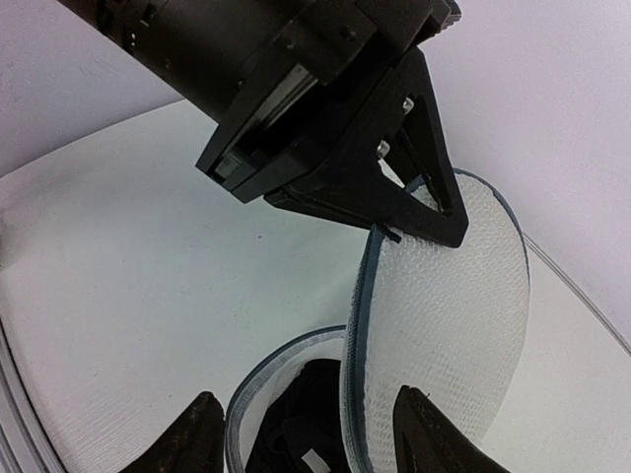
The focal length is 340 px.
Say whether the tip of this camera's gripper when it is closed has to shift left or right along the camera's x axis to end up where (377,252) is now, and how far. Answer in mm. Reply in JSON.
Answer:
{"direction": "right", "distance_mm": 22}

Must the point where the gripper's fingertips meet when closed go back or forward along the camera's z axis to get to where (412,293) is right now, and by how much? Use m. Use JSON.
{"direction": "forward", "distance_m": 0.025}

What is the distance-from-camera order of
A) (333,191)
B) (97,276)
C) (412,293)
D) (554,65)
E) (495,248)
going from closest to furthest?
(333,191) < (412,293) < (495,248) < (97,276) < (554,65)

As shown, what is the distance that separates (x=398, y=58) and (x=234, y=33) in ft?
0.172

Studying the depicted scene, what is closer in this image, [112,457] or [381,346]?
[381,346]

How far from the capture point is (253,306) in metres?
0.359

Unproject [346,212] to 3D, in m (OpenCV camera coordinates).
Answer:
(0.012, -0.008, 0.109)

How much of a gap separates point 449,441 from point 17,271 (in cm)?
46.2

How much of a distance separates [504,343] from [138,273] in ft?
1.174

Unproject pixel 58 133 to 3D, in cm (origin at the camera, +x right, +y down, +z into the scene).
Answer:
(-41.4, -17.2, 43.8)

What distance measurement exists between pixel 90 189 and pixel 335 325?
37.8 centimetres

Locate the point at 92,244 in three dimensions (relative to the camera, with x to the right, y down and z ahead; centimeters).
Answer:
(-26.5, 0.9, 35.8)

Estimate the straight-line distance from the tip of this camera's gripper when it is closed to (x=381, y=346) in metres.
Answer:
0.030

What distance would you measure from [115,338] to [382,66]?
1.121ft

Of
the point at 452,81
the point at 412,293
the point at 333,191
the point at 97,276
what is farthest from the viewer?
the point at 452,81

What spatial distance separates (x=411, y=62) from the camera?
0.330 feet

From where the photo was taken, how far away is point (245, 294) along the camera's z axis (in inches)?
14.41

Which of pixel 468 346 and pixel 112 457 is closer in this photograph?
pixel 468 346

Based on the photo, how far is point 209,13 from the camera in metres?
0.072

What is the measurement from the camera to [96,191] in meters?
0.407

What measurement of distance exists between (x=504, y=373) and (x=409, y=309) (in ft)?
0.323

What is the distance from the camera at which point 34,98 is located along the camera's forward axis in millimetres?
364

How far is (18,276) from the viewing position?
305mm

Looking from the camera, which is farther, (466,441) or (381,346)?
(381,346)

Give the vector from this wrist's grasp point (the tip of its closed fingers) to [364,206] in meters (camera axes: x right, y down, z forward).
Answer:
(0.016, -0.060, 0.007)

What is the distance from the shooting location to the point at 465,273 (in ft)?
0.457

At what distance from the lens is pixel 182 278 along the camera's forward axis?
362 mm
